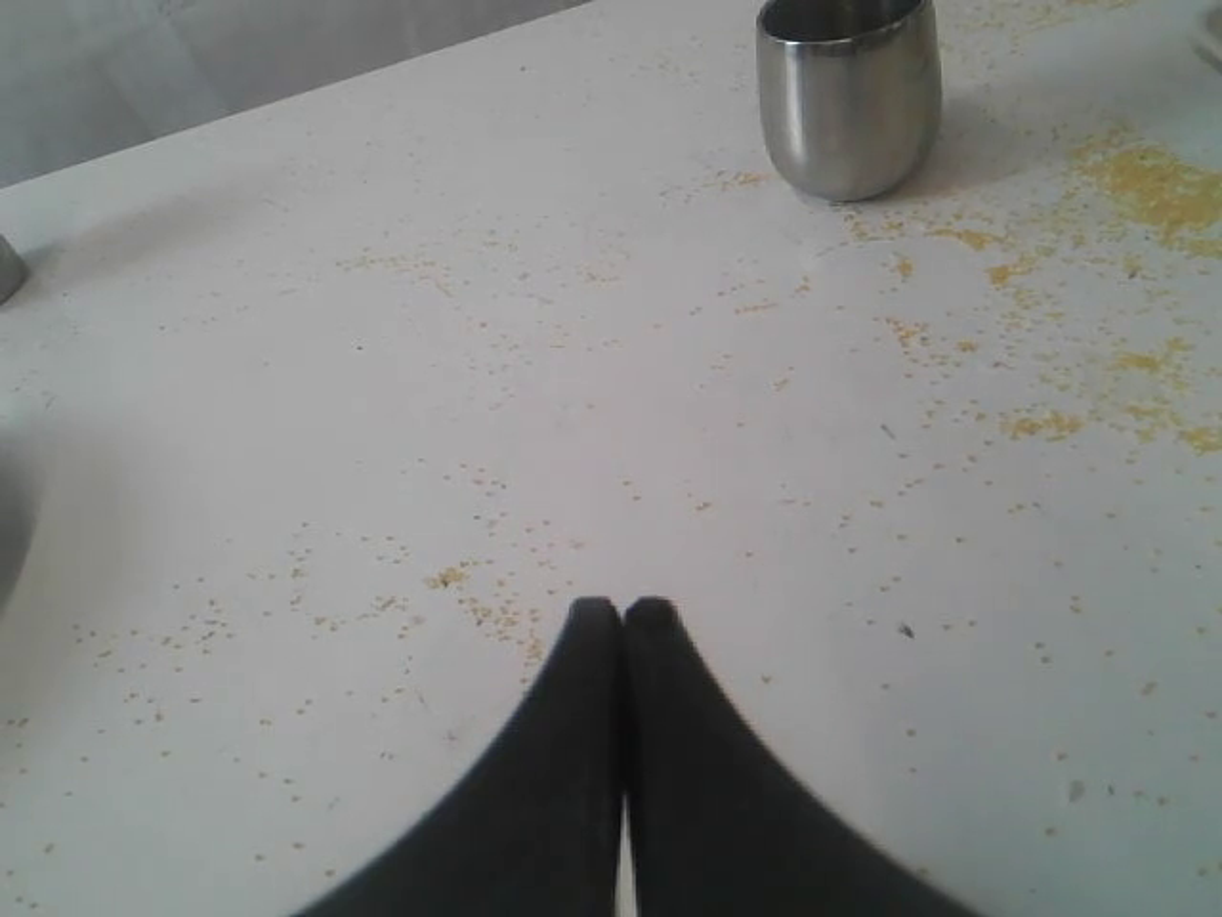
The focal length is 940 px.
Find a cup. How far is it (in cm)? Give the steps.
Pixel: (850, 67)
Endpoints: (760, 101), (940, 101)
Size in pixels = 940 − 760 = 180 px
True size ≈ 7.1 cm
Depth = focal length × true size ÷ size in pixels = 940 × 7.1 ÷ 180 = 37.1 cm
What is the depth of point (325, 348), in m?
0.430
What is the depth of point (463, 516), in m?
0.327
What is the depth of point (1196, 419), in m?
0.282
